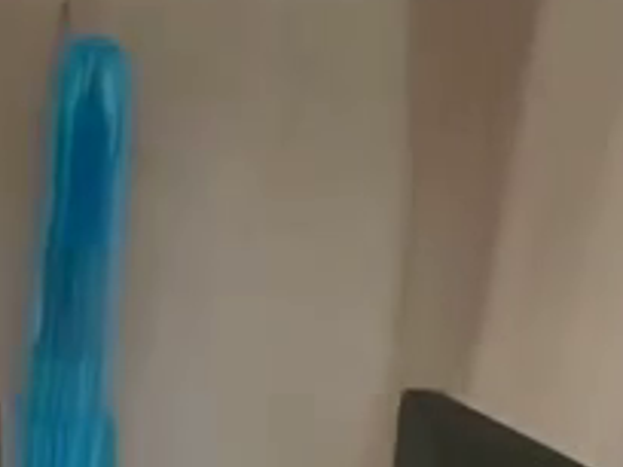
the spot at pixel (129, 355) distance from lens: 0.14 metres
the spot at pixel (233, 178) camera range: 0.13 metres
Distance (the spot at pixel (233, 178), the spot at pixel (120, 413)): 0.04 metres
